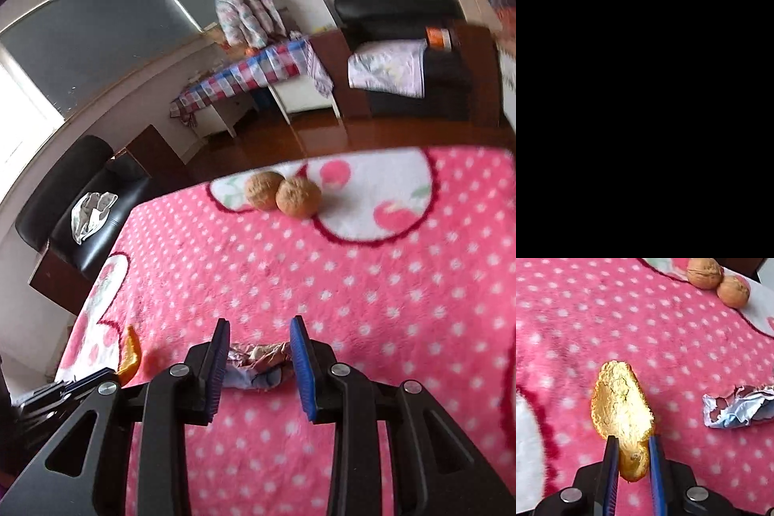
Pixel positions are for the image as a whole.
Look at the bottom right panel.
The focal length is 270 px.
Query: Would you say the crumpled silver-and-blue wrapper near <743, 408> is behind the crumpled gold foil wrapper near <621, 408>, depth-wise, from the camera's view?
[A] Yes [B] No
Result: A
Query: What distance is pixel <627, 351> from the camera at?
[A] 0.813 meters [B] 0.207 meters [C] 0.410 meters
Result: B
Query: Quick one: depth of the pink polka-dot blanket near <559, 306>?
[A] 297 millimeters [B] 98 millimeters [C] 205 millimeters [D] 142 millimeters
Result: C
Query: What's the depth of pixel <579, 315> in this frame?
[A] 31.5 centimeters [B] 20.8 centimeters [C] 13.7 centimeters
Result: B
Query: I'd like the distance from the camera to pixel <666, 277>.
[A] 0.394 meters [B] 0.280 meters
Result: B
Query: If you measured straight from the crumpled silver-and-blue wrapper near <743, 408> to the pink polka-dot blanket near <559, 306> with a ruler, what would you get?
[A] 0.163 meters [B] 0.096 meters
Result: A
